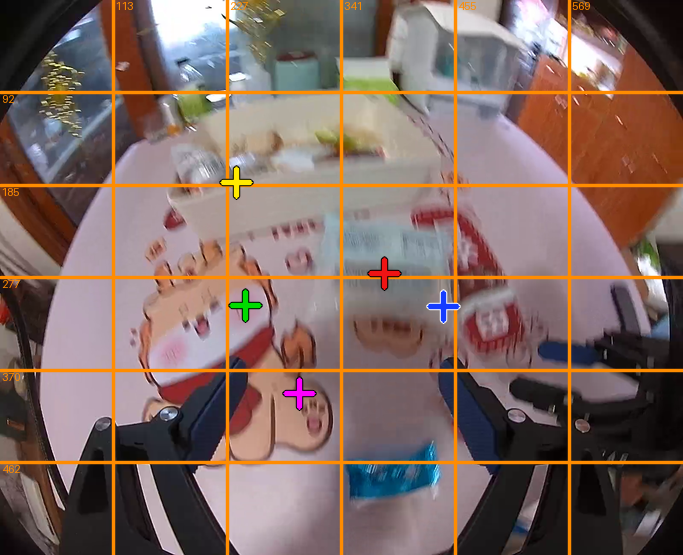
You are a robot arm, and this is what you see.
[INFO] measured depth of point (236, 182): 9.2 inches
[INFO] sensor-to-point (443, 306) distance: 9.4 inches
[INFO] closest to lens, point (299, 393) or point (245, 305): Point (299, 393)
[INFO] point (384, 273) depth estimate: 9.7 inches
